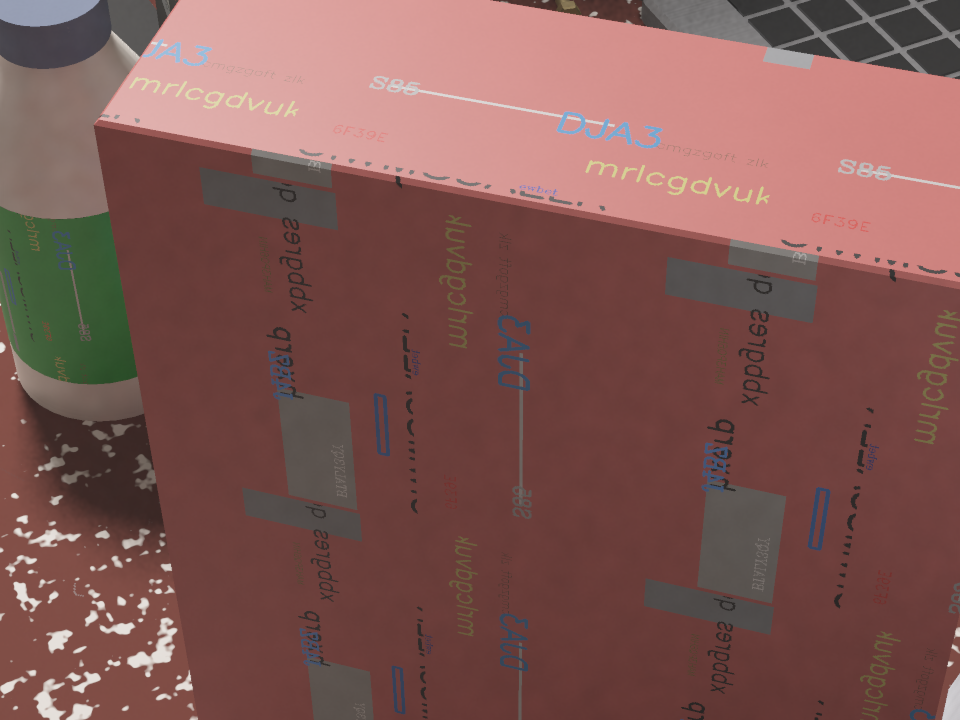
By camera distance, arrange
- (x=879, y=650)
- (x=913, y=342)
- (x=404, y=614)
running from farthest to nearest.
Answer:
1. (x=404, y=614)
2. (x=879, y=650)
3. (x=913, y=342)

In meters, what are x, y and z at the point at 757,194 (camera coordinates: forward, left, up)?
(0.356, -0.046, 0.027)

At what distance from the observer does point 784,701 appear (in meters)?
0.426

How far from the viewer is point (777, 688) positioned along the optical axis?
424 millimetres

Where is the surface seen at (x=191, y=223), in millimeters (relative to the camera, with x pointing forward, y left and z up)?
(382, 51, 24)

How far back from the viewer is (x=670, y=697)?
43.6cm

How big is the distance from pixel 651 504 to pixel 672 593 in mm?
25

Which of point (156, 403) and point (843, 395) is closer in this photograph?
point (843, 395)

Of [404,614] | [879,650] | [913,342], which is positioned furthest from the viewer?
[404,614]

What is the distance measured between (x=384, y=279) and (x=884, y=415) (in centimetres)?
9.0

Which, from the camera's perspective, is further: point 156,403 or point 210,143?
point 156,403

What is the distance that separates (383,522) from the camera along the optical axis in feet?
1.393

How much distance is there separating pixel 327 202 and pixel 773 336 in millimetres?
79

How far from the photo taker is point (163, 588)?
565mm

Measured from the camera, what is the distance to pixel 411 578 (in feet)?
1.425

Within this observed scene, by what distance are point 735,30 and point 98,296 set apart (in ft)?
0.829

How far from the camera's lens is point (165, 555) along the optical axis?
57.3 centimetres

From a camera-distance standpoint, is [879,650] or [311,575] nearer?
[879,650]

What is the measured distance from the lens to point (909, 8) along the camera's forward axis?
0.724 metres

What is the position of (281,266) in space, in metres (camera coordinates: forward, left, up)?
(0.383, 0.035, 0.017)

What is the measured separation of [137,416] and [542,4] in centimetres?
23.0

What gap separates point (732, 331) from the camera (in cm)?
36.1

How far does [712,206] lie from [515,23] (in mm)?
60
